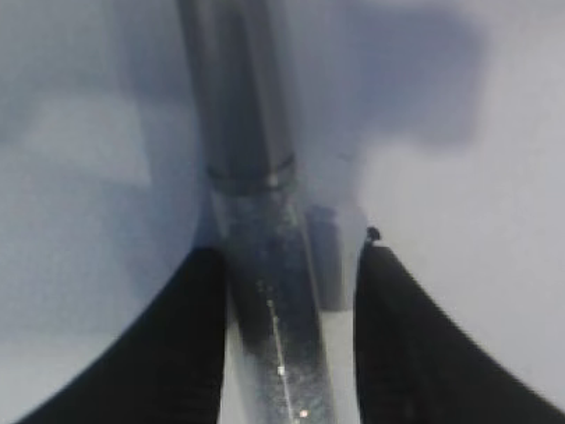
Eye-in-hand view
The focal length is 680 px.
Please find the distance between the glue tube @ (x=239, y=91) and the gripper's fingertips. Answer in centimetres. 4.0
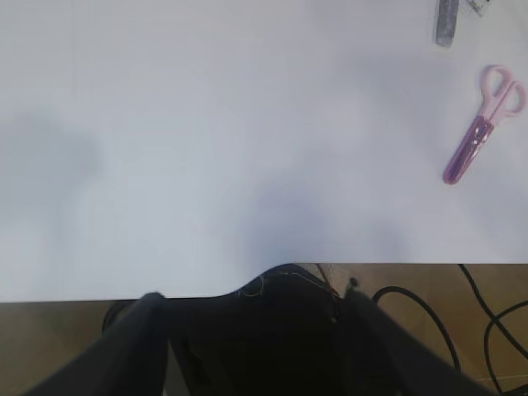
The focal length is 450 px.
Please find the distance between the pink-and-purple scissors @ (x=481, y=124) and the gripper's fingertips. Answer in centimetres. 37.1
